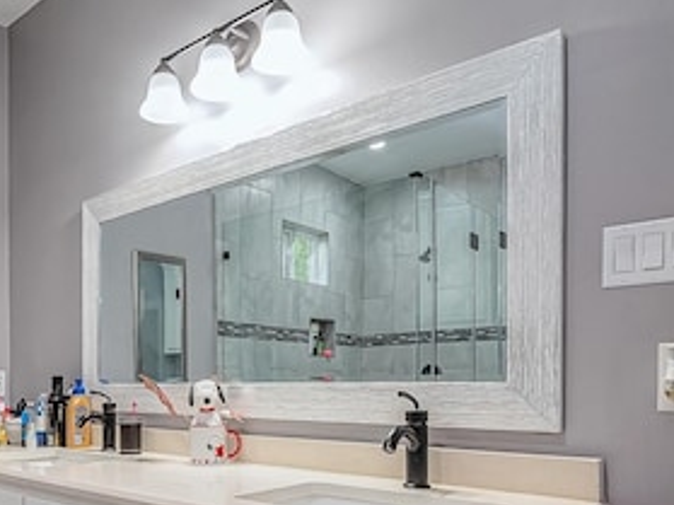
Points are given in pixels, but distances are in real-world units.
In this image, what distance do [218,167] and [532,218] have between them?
973 millimetres

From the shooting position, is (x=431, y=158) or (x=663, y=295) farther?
(x=431, y=158)

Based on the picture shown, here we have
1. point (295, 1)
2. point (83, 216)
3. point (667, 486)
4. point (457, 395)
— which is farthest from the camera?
point (83, 216)

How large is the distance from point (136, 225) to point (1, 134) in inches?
41.3

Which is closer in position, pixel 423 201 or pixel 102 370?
pixel 423 201

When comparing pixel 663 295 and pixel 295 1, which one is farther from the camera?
pixel 295 1

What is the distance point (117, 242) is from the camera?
2.33 m

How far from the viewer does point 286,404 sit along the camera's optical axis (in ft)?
5.85

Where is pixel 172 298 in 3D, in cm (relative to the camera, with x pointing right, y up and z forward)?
(-56, -16, 215)

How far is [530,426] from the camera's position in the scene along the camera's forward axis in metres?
1.41

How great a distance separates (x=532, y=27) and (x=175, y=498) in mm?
1209

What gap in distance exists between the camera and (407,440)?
56.9 inches

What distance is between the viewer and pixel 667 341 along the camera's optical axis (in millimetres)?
1314

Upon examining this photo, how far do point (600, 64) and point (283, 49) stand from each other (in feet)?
2.51

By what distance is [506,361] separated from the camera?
58.0 inches

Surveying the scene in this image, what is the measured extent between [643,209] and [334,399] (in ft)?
2.60

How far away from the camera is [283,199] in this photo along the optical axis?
1.92 metres

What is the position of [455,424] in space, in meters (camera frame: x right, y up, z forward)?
(0.25, -0.39, 1.50)

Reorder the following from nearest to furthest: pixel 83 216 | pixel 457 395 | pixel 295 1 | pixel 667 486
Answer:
pixel 667 486
pixel 457 395
pixel 295 1
pixel 83 216

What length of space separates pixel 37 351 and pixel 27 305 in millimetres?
214

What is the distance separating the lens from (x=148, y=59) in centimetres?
232

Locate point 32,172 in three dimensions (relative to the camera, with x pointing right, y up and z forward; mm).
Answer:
(-1303, 341, 2702)

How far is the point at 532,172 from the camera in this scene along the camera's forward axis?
1489 millimetres
